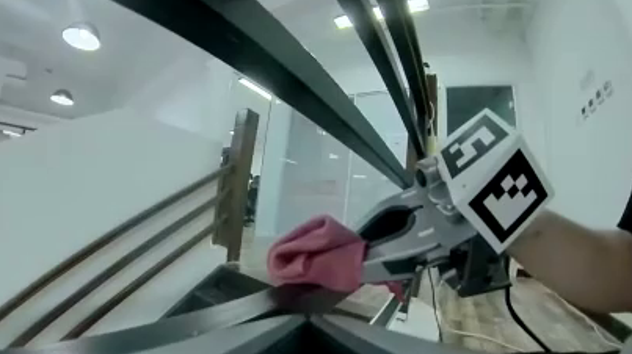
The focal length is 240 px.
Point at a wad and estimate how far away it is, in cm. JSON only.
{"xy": [316, 254], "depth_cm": 20.2}
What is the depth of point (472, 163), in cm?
14.2
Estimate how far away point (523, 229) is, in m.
0.133
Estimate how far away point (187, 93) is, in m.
2.664
